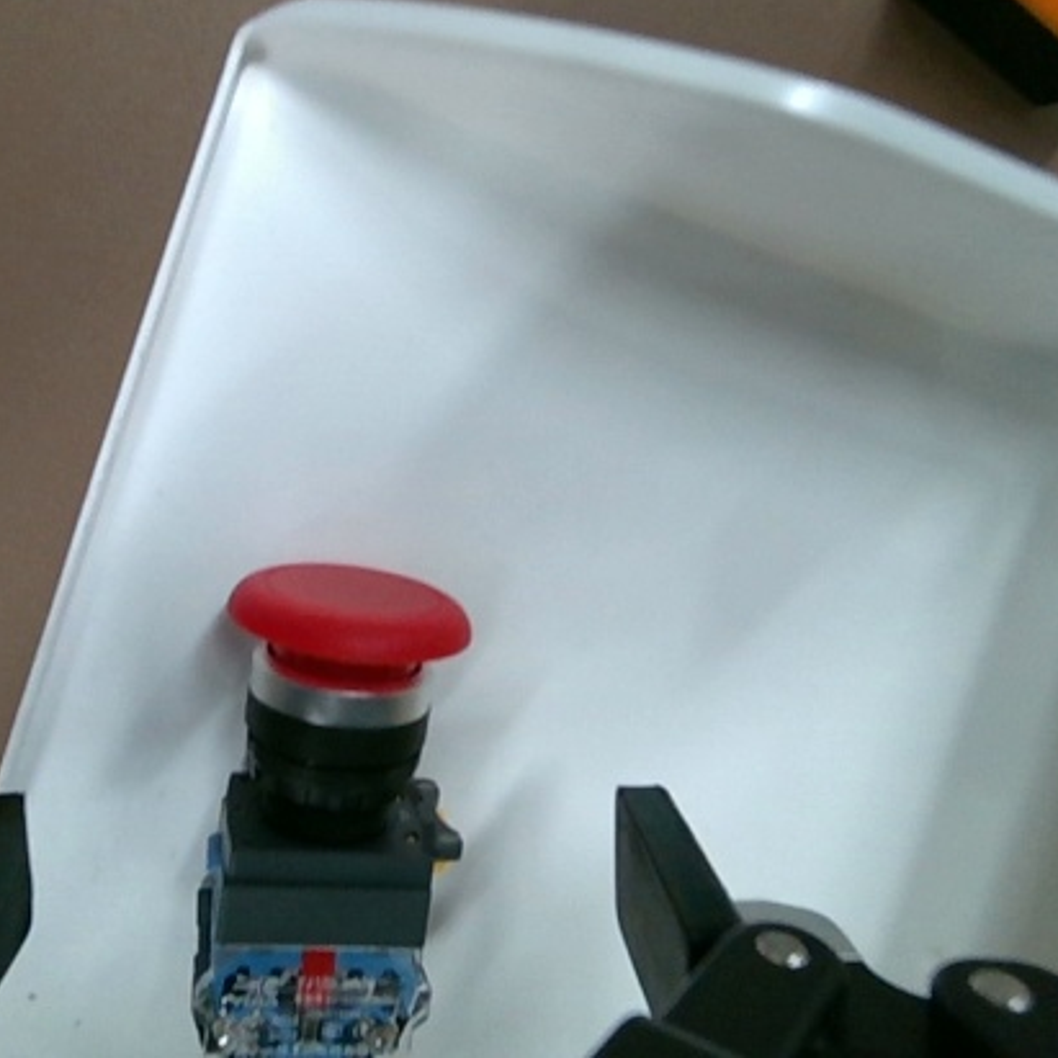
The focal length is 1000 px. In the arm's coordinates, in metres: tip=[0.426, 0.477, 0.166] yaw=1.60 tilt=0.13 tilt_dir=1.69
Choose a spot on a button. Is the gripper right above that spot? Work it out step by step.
Button: at (328, 804)
Going straight down, the gripper lands at: (321, 806)
Offset right in the image ≈ 0.000 m
Offset up in the image ≈ 0.009 m
Image right, in the arm's axes = (cos(yaw), sin(yaw)) = (cos(1.60), sin(1.60)) = (-0.029, 1.000)
Image up, in the arm's axes = (-sin(yaw), cos(yaw)) = (-1.000, -0.029)
Move = offset right × image right + offset up × image up = 0.000 × (-0.029, 1.000) + 0.009 × (-1.000, -0.029) = (-0.009, 0.000) m
Target = tip + move = (0.426, 0.477) + (-0.009, 0.000) = (0.417, 0.477) m
Distance to move = √((-0.009)² + 0.000²) = 0.009 m
Lined up (within 0.02 m)? 0.009 < 0.02, so yes
